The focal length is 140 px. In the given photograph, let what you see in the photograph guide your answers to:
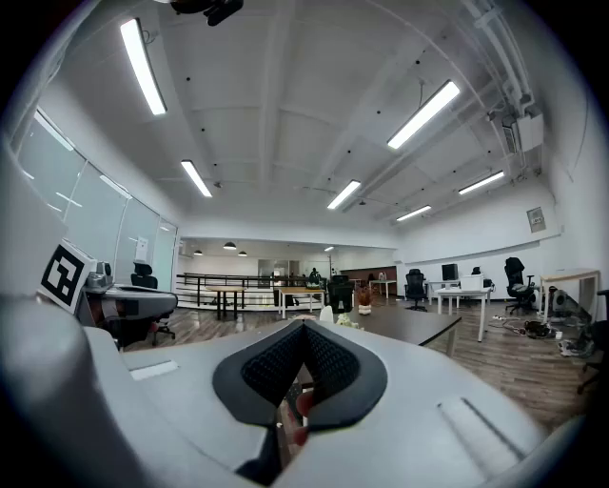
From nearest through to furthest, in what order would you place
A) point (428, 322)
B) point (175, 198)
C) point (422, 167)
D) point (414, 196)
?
1. point (428, 322)
2. point (422, 167)
3. point (175, 198)
4. point (414, 196)

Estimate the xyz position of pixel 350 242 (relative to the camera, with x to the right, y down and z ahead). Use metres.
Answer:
(1.560, -0.180, 4.779)

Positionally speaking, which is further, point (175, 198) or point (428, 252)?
point (428, 252)

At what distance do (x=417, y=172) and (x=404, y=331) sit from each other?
3.73 metres

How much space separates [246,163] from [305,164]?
142.5 centimetres

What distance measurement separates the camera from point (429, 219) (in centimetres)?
398.6

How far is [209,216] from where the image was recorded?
3746mm

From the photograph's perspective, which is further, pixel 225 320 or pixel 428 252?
pixel 428 252

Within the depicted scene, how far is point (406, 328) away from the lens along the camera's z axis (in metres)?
0.72

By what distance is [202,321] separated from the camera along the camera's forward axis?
2.46 metres

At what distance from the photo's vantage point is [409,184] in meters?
3.16

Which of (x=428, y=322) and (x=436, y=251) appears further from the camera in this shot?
(x=436, y=251)

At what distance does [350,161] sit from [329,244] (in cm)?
255.0

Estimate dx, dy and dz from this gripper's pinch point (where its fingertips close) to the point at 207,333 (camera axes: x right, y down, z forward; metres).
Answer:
(-1.692, 1.437, 1.901)

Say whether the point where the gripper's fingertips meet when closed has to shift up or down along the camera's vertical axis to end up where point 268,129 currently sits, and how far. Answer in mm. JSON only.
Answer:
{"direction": "up", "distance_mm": 2256}

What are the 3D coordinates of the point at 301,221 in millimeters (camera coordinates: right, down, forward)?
(-124, -823, 4446)

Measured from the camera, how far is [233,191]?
12.882ft

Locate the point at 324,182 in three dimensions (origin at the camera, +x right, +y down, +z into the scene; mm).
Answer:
(514, -1775, 3680)

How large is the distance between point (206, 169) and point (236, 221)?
1.63 meters

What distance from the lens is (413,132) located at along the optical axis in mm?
1250

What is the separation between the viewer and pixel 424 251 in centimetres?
417.5

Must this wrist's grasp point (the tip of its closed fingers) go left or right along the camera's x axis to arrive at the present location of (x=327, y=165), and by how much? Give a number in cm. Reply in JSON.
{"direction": "right", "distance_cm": 53.6}

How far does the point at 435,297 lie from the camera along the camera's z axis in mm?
3634

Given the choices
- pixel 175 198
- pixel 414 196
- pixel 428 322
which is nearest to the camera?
pixel 428 322

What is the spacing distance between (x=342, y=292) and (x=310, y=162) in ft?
9.60

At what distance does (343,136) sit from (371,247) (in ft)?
12.69

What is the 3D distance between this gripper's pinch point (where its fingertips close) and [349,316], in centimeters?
121.1
